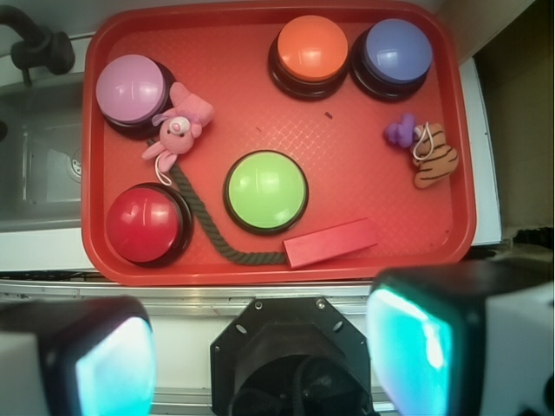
### For my lab report, what is the width of the red block?
About 2.8 cm

### Find the distance between the orange striped plush and the camera.
About 27.8 cm

### What's the range from the camera to the red block?
About 28.5 cm

### How far is the red tray at column 94, row 155 located from the purple button at column 397, row 52?
About 33.3 cm

